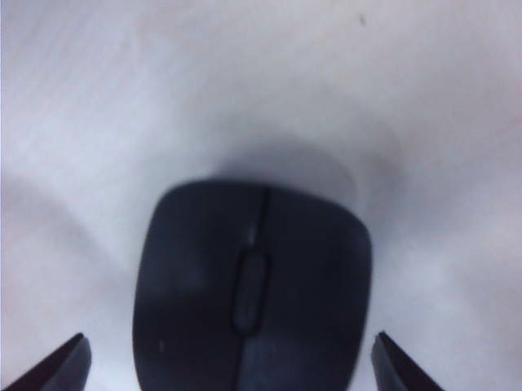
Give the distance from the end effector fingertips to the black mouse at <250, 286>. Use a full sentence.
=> Distance from the claw tips to the black mouse at <250, 286> is estimated at 0.016 m.
